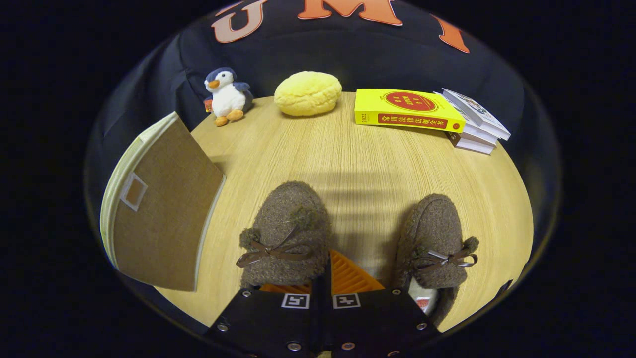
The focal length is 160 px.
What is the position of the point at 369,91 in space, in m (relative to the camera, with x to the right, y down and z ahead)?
(0.132, -0.304, 0.376)

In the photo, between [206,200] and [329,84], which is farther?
[329,84]

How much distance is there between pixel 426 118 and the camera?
27.2 centimetres

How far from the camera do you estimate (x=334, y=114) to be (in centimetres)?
37.7

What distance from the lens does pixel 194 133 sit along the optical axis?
439mm

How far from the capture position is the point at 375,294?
0.064 m

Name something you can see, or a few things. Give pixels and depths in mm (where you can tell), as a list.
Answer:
- small plush penguin [226,97]: 358 mm
- round light-wood table [348,164]: 275 mm
- yellow bun-shaped cushion [308,93]: 305 mm
- thick yellow book [407,110]: 284 mm
- ribbon bow [268,252]: 105 mm
- flat brown lid [159,214]

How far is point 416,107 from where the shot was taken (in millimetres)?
287

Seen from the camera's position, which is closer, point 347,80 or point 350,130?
point 350,130

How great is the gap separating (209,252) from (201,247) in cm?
1.9

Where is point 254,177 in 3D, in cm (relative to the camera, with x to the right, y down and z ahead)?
(-12.3, -1.7, 27.7)

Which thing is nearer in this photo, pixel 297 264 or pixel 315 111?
pixel 297 264

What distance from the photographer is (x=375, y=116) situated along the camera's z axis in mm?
310

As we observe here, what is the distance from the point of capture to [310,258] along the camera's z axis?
4.21 inches

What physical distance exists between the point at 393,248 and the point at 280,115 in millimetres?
439

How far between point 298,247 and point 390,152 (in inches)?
10.11

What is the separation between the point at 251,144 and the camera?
1.113ft

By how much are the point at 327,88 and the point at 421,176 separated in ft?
0.944
